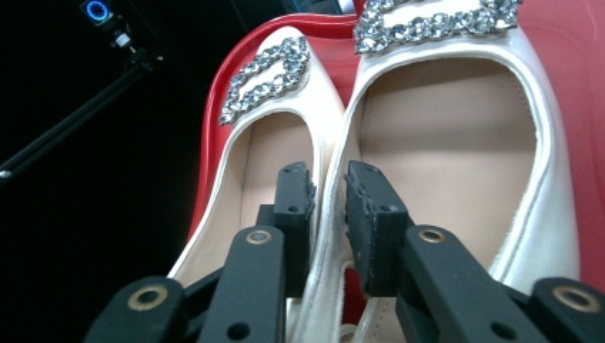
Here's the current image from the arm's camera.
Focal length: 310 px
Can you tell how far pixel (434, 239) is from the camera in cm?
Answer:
7.2 cm
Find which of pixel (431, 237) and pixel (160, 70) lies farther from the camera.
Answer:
pixel (160, 70)
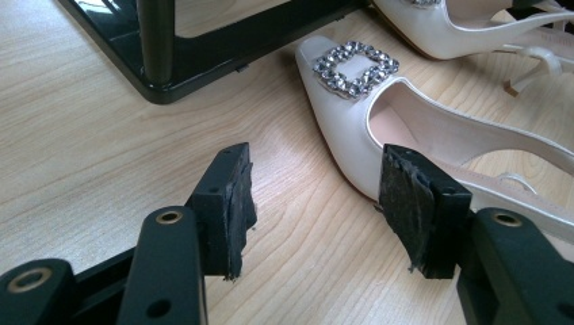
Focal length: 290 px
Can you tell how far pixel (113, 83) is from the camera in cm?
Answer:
17.5 cm
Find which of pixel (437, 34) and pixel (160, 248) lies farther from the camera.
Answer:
pixel (437, 34)
